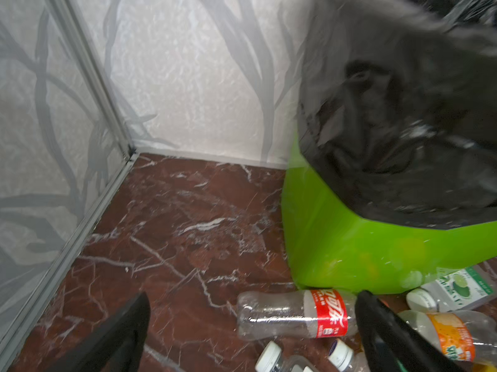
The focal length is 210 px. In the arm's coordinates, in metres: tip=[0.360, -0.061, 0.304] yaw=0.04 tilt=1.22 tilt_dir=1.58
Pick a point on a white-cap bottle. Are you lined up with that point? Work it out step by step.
White-cap bottle: at (271, 357)
Spot straight below the gripper: (231, 367)
Gap right in the picture ≈ 0.053 m
Gap up in the picture ≈ 0.007 m
Picture right, in the arm's axes = (cos(yaw), sin(yaw)) = (cos(0.04), sin(0.04)) = (0.999, 0.040)
Picture up, in the arm's axes = (-sin(yaw), cos(yaw)) = (-0.040, 0.999)
Move = gap right × picture right + gap up × picture up = 0.053 × (0.999, 0.040) + 0.007 × (-0.040, 0.999) = (0.053, 0.009) m
Goal = tip + move = (0.360, -0.061) + (0.053, 0.009) = (0.413, -0.052) m
Length of the move = √(0.053² + 0.009²) = 0.054 m
Lined up (within 0.02 m)? 0.054 ≥ 0.02, so no
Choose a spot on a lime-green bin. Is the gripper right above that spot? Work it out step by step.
Lime-green bin: at (350, 252)
Spot straight below the gripper: (231, 367)
Gap right in the picture ≈ 0.135 m
Gap up in the picture ≈ 0.091 m
Picture right, in the arm's axes = (cos(yaw), sin(yaw)) = (cos(0.04), sin(0.04)) = (0.999, 0.040)
Picture up, in the arm's axes = (-sin(yaw), cos(yaw)) = (-0.040, 0.999)
Move = gap right × picture right + gap up × picture up = 0.135 × (0.999, 0.040) + 0.091 × (-0.040, 0.999) = (0.131, 0.096) m
Goal = tip + move = (0.360, -0.061) + (0.131, 0.096) = (0.491, 0.035) m
Length of the move = √(0.131² + 0.096²) = 0.162 m
Lined up (within 0.02 m)? 0.162 ≥ 0.02, so no
